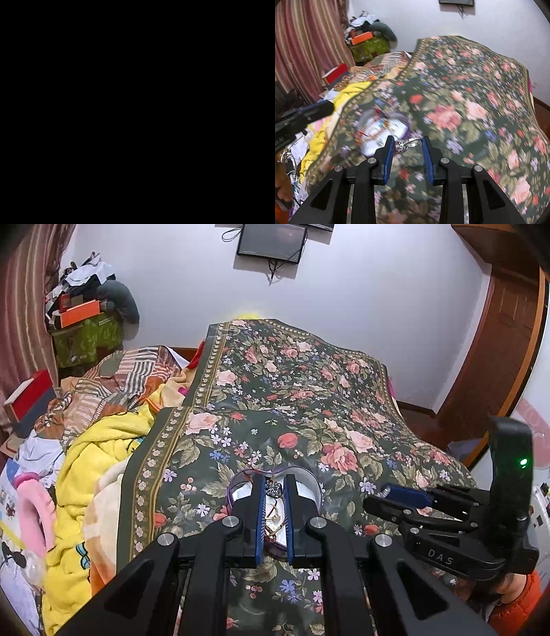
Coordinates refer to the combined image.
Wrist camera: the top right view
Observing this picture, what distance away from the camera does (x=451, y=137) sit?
175 millimetres

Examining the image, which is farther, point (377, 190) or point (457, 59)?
point (457, 59)

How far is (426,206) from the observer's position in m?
0.123

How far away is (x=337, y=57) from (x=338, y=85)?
998 millimetres

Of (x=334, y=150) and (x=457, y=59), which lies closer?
(x=334, y=150)

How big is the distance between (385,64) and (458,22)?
0.972 meters

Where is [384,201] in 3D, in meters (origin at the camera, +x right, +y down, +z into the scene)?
(-0.042, 0.140, 0.130)

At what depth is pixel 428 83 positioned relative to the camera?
0.309 meters

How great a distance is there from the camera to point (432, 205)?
0.124 m

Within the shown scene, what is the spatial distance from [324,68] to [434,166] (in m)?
1.823

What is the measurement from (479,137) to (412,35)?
5.095 feet

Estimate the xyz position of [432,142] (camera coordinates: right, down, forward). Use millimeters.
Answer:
(34, 51, 184)

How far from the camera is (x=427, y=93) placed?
0.832 feet

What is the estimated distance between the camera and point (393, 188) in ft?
0.476

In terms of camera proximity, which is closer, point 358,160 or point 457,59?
point 358,160

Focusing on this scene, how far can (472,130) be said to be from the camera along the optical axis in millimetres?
175

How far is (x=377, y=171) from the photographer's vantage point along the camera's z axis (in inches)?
2.73
